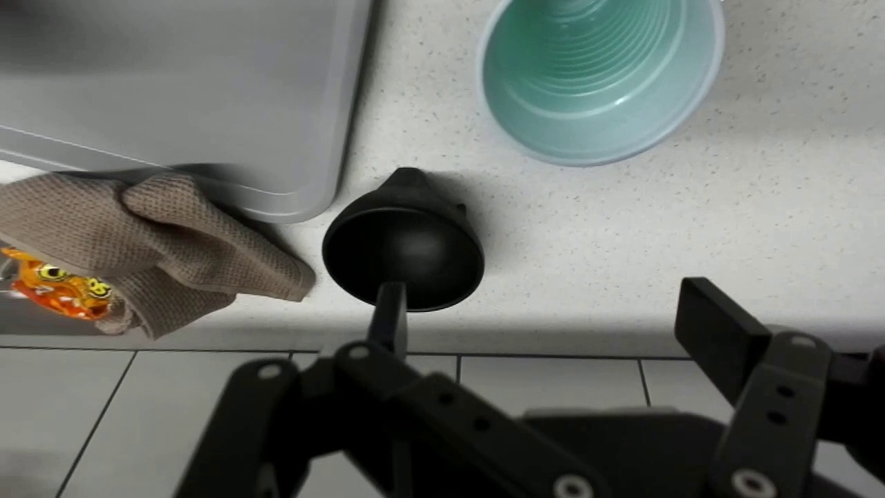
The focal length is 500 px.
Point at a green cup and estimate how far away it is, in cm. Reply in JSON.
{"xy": [597, 68], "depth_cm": 25.8}
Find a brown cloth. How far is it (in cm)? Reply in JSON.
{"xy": [142, 236], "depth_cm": 37.3}
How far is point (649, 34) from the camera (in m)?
0.237
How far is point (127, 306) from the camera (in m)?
0.444
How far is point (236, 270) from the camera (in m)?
0.460
